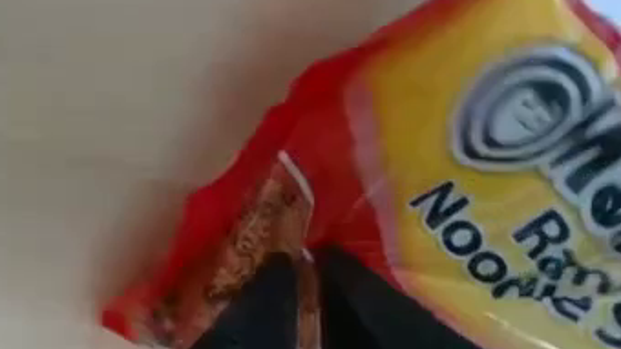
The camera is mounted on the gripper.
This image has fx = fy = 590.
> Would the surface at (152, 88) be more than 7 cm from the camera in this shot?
yes
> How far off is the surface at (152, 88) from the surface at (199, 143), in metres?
approx 0.015 m
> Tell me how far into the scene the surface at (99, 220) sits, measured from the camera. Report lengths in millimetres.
Depth: 113 mm.
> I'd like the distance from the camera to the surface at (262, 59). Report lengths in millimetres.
Its depth is about 111 mm.
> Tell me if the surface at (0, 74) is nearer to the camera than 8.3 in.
yes
